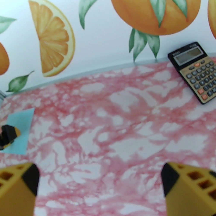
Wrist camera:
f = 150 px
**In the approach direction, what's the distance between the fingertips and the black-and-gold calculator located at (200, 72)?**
280 millimetres.

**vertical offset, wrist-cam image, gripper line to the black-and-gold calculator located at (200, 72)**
Up 20 millimetres.

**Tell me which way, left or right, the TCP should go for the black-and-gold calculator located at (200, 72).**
Right.

